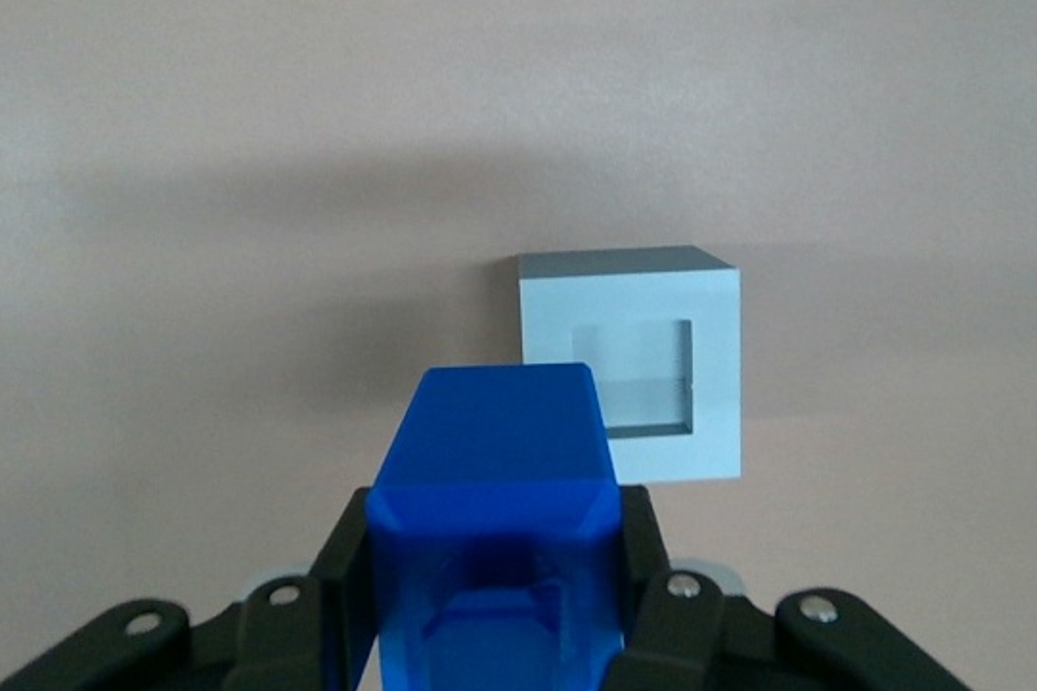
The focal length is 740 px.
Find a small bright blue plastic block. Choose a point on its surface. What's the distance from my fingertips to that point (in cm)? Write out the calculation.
Where the fingertips would meet: at (507, 503), depth ≈ 15.5 cm
Small bright blue plastic block: at (496, 498), depth ≈ 13.1 cm
Ahead = object depth - fingertip depth = 13.1 - 15.5 = -2.4 cm
Right of the fingertips ≈ 0.0 cm
Down from the fingertips ≈ -0.9 cm
Total distance = sqrt(ahead^2 + right^2 + down^2) = sqrt((-2.4)^2 + 0.0^2 + (-0.9)^2) = 2.6 cm
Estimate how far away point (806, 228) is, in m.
0.383
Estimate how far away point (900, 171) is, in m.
0.382
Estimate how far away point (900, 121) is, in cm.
37.9
